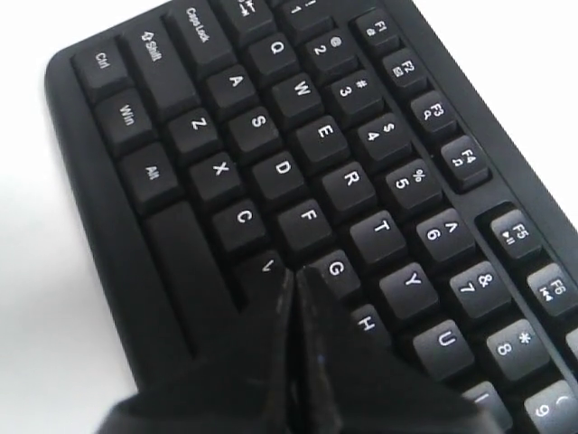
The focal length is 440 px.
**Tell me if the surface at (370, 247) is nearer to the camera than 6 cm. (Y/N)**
N

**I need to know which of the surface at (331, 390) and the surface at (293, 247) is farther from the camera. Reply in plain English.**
Farther: the surface at (293, 247)

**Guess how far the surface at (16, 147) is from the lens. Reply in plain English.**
I'd say 17.0 cm.

